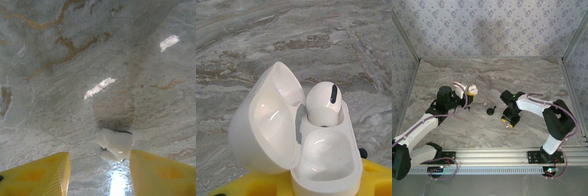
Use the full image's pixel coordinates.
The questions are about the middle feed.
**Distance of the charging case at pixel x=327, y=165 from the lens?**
around 0.063m

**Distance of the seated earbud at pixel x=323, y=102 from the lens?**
around 0.075m

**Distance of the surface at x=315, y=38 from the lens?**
around 0.443m

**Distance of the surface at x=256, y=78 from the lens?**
around 0.364m

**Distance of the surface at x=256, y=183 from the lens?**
around 0.069m

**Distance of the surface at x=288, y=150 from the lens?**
around 0.063m

